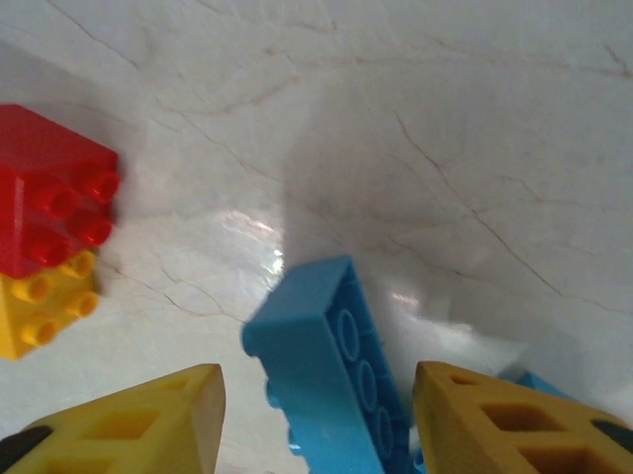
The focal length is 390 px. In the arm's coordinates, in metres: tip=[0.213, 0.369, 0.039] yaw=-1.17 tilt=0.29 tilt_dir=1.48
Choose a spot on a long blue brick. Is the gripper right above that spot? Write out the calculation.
Long blue brick: pixel (331, 386)
Going straight down, the gripper lands at: (318, 384)
Offset right in the picture ≈ 0.004 m
Offset up in the picture ≈ 0.005 m
Picture right, in the arm's axes = (cos(yaw), sin(yaw)) = (cos(-1.17), sin(-1.17)) = (0.390, -0.921)
Picture up, in the arm's axes = (-sin(yaw), cos(yaw)) = (0.921, 0.390)
Move = offset right · picture right + offset up · picture up = 0.004 · (0.390, -0.921) + 0.005 · (0.921, 0.390) = (0.006, -0.002) m
Target = tip + move = (0.213, 0.369) + (0.006, -0.002) = (0.219, 0.367) m
Distance to move = √(0.006² + (-0.002)²) = 0.006 m
Lined up (within 0.02 m)? 0.006 < 0.02, so yes
